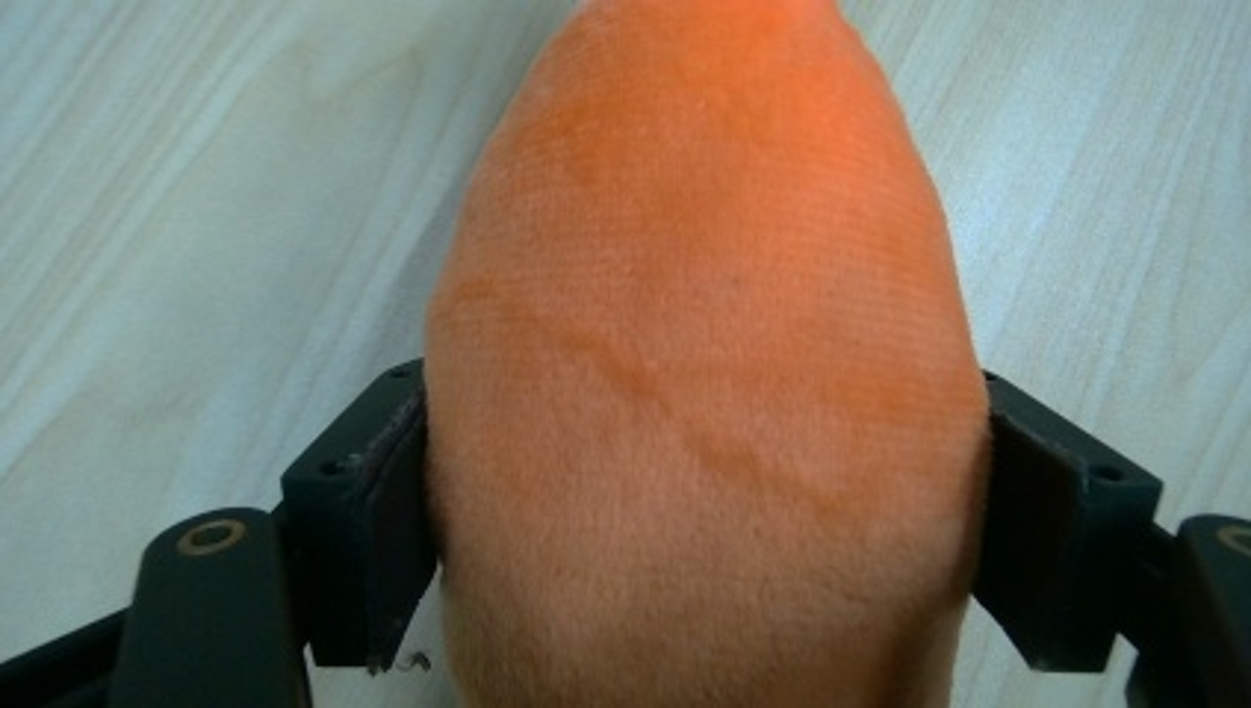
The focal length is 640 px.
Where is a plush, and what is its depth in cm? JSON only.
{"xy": [709, 438], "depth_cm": 6.3}
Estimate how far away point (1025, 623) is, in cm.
7.4
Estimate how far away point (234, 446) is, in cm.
12.1
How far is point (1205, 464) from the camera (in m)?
0.128
